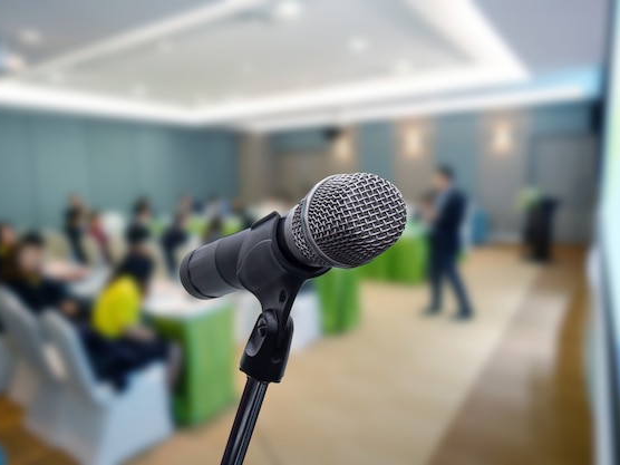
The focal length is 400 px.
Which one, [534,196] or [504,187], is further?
[504,187]

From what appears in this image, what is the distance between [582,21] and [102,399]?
14.4ft

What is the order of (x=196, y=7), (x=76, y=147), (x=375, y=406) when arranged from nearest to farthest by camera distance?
(x=375, y=406) → (x=196, y=7) → (x=76, y=147)

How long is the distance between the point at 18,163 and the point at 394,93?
6885 millimetres

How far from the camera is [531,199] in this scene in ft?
23.3

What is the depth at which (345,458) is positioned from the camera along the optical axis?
855mm

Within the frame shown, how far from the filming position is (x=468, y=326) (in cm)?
400

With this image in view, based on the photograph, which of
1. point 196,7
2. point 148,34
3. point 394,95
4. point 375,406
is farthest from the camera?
point 394,95

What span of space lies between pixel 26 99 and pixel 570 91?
31.5ft

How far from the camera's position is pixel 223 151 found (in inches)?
428

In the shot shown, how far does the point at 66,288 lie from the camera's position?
2901 mm

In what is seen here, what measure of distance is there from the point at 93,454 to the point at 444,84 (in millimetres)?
6314

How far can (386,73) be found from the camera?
6.15 meters

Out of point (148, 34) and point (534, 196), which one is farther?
point (534, 196)

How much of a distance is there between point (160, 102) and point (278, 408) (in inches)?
333

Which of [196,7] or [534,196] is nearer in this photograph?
[196,7]

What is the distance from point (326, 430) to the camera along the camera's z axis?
1445 millimetres

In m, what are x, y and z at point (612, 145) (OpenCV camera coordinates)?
(1.40, -0.40, 1.92)

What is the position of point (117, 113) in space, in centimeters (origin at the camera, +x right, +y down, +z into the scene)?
(-386, -239, 798)

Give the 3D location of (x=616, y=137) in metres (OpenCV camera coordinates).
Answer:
(1.22, -0.38, 1.64)

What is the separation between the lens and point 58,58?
13.9 feet

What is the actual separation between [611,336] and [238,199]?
33.6ft

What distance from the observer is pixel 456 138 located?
29.8 ft
